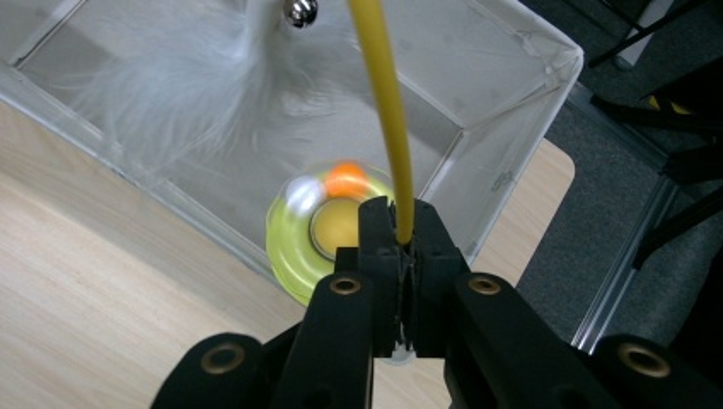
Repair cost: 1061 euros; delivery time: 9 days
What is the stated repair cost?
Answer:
1061 euros
Using depth, how far is the spot at x=553, y=270 from the point at x=183, y=77 in centimetres? Tell me briefly.
Answer:
114.5 cm or so.
What's the camera depth reading for the spot at x=253, y=200 in centimetres? Tell me briefly.
Answer:
Somewhere near 42.5 cm.
Work out which of the spot at x=553, y=270 and the spot at x=597, y=370 is closer to the camera. Answer in a sentence.
Answer:
The nearer one is the spot at x=597, y=370.
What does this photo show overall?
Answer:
A black gripper holds a yellow rod over a light wooden table. Beneath it is a pale grey fabric bin with fluffy white feathers, a small metal bell and a round green toy with an orange and a white ball. Dark carpet and some furniture legs are visible to the right.
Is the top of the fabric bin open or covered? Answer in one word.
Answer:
Open
please estimate depth for the point at x=183, y=77
I need it in centimetres. Tell me briefly.
Answer:
42.9 cm, roughly.
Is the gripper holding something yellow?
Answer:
Yes, a yellow rod.
